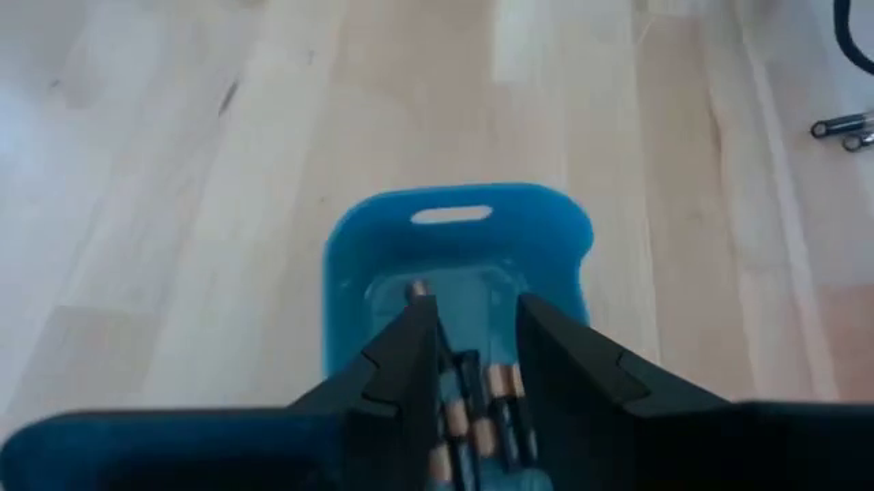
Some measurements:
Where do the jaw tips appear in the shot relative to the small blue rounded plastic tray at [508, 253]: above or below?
In the shot, the jaw tips are below the small blue rounded plastic tray at [508, 253].

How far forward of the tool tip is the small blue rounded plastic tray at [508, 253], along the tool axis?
Along where the gripper points, the separation between its tips and the small blue rounded plastic tray is 10.4 centimetres.

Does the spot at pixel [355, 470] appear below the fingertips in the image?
Yes.

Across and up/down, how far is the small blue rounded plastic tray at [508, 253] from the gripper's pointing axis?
The sideways and vertical offset from the gripper's axis to the small blue rounded plastic tray at [508, 253] is 2.5 centimetres right and 2.4 centimetres down.

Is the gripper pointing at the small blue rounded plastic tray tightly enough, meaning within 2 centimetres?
no

